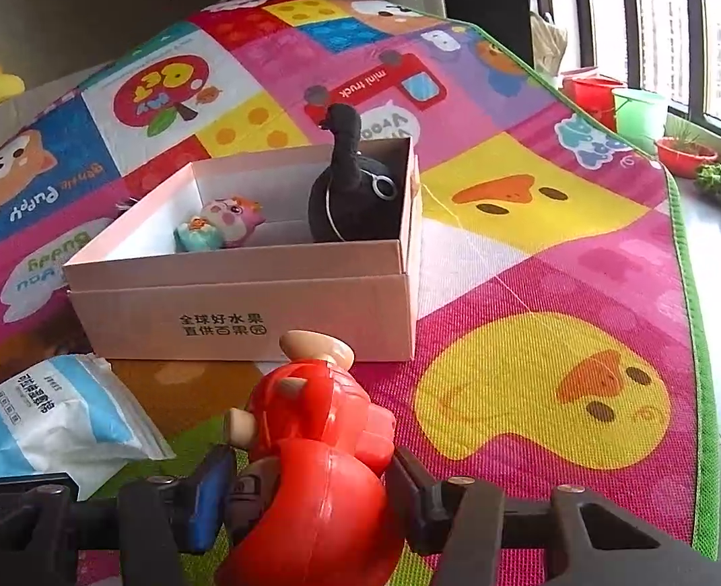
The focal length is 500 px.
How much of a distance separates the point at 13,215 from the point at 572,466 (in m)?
0.583

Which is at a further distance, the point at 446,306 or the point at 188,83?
the point at 188,83

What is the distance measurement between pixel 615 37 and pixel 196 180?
134.55 inches

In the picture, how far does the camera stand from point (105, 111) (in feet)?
1.825

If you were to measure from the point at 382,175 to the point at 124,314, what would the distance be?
7.15 inches

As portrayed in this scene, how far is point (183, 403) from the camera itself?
0.250m

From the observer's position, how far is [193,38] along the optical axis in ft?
2.008

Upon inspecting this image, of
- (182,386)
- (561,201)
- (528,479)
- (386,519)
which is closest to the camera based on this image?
(386,519)

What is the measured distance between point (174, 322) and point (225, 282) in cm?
4.4

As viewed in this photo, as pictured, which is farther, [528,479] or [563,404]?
[563,404]

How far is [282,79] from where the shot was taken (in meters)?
0.555

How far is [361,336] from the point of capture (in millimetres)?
251

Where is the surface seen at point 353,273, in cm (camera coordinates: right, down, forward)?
(-0.3, -0.9, 23.5)

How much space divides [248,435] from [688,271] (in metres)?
0.345

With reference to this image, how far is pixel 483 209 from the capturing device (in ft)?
1.372

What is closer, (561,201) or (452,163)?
(561,201)

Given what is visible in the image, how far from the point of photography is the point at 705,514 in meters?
0.152

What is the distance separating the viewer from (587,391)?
8.78 inches

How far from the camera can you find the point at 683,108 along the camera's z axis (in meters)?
2.249

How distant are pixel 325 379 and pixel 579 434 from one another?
13.9 cm

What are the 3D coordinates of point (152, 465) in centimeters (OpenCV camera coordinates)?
(-9.6, 8.0, 21.1)

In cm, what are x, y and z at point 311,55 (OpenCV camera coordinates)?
(-5.4, -29.4, 57.0)

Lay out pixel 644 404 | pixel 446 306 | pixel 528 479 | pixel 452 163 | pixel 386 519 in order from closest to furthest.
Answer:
pixel 386 519 → pixel 528 479 → pixel 644 404 → pixel 446 306 → pixel 452 163
